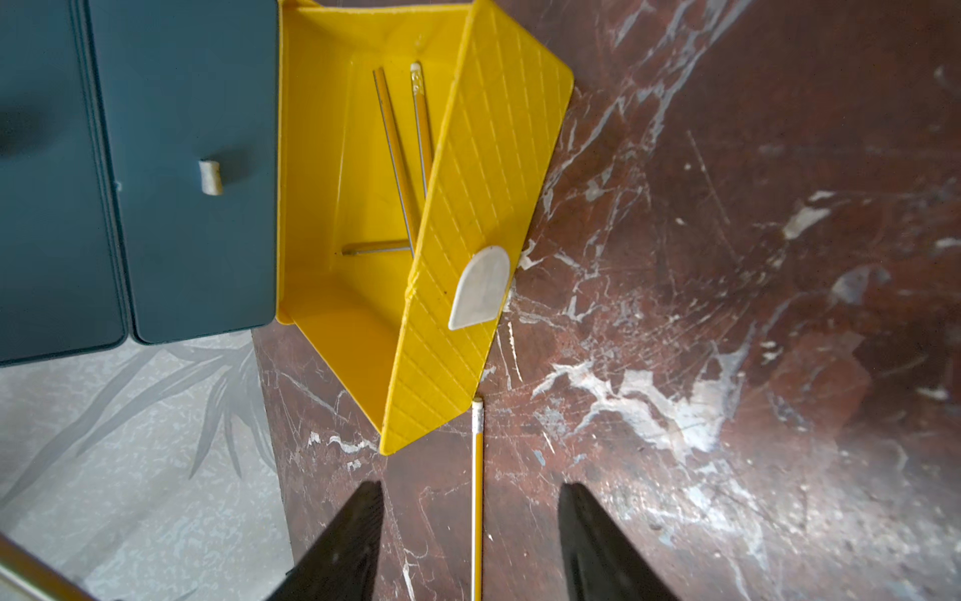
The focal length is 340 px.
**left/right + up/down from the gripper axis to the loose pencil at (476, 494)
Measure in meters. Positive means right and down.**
0.003, 0.117

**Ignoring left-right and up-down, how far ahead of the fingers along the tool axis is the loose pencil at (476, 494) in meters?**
0.084

